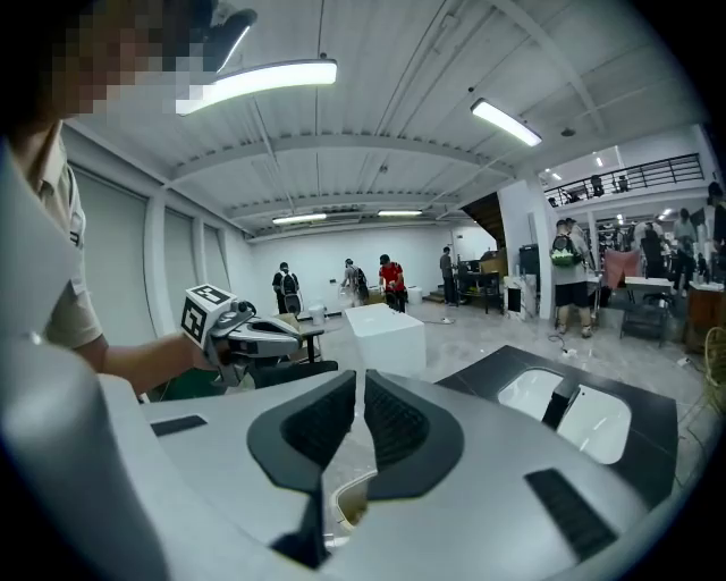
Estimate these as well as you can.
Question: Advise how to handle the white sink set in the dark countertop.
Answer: Avoid knocking hard or heavy objects against the basin, since its surface could chip or scratch.

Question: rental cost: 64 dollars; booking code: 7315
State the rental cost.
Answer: 64 dollars

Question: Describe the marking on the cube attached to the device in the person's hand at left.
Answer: black-and-white square fiducial pattern

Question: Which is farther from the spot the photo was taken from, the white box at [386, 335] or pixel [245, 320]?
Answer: the white box at [386, 335]

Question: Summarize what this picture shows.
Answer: A wide fisheye view from a gripper shows a person holding a similar device at left in a large white workshop, with several people standing around in the background.

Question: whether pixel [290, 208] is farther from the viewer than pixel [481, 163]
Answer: yep

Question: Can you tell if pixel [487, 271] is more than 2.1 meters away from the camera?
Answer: yep

